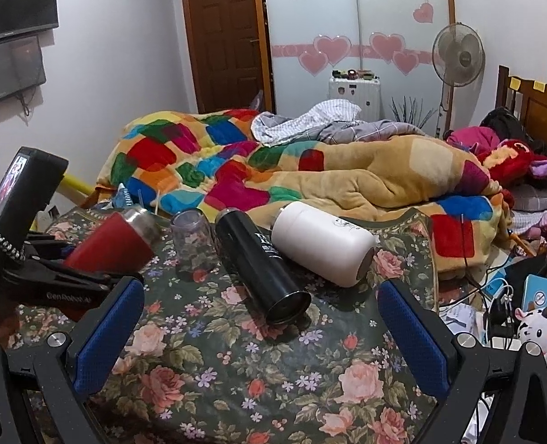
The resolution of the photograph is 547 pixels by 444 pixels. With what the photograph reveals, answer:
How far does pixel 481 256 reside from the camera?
549mm

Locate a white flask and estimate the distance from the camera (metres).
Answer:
(321, 242), 0.359 metres

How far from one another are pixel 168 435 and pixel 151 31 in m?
2.784

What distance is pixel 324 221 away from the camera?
14.65 inches

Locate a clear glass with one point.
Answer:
[193,238]

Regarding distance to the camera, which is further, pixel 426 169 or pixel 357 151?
pixel 357 151

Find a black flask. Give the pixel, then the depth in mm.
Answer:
(263,265), 353 mm

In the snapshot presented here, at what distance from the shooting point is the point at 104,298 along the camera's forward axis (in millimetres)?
171

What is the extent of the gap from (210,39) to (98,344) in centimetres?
307.0

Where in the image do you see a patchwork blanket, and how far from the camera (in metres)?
(222, 170), 0.841 metres

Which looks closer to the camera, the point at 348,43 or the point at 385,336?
the point at 385,336

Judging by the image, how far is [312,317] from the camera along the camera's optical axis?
35.3 centimetres

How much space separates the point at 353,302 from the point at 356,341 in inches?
2.41

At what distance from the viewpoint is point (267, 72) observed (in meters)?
1.977

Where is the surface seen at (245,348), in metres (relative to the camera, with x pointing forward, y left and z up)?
(0.324, 0.033, -0.159)

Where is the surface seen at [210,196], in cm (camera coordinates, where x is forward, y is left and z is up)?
(72.2, 16.6, 6.6)

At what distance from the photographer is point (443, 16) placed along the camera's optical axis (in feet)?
4.690

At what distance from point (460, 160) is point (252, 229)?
1.980ft

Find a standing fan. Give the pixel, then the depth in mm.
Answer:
[458, 55], 1206 mm

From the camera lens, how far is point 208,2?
2148mm

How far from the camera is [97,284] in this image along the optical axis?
175 mm

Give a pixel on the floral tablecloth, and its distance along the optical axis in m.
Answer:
(249,360), 0.311 m

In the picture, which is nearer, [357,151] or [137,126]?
[357,151]
